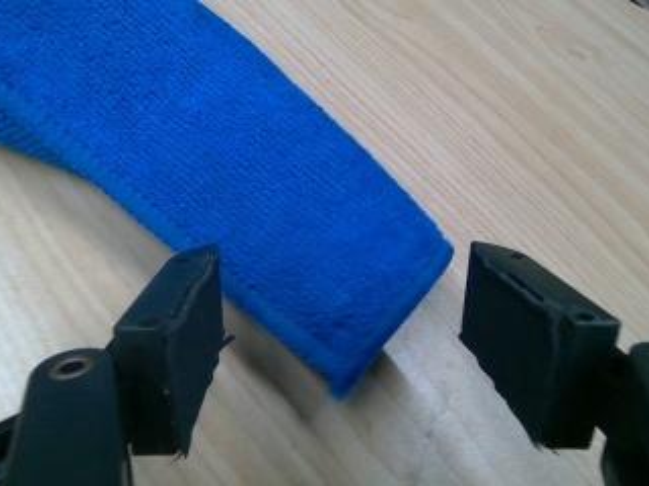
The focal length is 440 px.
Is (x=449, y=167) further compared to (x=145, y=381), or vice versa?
(x=449, y=167)

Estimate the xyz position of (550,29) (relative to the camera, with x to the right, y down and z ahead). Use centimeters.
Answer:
(11.2, -10.6, 22.0)

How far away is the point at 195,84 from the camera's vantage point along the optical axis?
0.422ft

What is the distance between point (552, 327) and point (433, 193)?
0.091m

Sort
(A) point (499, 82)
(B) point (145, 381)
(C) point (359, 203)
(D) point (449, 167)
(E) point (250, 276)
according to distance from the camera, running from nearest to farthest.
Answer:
(B) point (145, 381) → (E) point (250, 276) → (C) point (359, 203) → (D) point (449, 167) → (A) point (499, 82)

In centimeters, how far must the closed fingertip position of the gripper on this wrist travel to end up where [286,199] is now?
2.3

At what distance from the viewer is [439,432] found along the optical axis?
4.70 inches

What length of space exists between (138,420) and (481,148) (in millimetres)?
152

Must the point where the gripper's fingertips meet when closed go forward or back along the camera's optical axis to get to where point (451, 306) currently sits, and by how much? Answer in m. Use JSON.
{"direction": "forward", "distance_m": 0.025}

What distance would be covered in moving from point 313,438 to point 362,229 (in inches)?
2.16

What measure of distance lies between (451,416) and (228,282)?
72mm

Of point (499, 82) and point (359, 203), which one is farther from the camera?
point (499, 82)

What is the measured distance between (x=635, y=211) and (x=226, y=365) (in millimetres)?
164

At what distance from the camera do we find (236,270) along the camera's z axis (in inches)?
3.94

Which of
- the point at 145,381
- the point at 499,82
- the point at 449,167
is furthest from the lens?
the point at 499,82

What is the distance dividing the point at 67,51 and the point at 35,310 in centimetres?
7.0

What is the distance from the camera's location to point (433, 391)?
4.88 inches

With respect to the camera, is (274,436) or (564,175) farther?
(564,175)

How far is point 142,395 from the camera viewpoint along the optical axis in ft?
0.211

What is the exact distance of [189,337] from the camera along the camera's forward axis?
7.1cm

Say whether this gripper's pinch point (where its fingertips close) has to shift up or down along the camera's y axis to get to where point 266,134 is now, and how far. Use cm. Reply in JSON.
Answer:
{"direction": "up", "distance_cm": 3.8}

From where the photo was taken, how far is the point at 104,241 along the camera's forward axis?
0.122 meters

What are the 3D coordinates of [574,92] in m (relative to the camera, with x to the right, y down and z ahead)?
(0.112, -0.068, 0.201)

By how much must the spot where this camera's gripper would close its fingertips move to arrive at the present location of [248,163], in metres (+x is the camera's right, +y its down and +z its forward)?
(-0.025, -0.028, 0.006)

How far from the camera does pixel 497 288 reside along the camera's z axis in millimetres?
86

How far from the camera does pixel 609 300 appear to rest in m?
0.152

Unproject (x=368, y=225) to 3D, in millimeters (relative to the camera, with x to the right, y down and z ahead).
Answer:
(11, -5, 118)
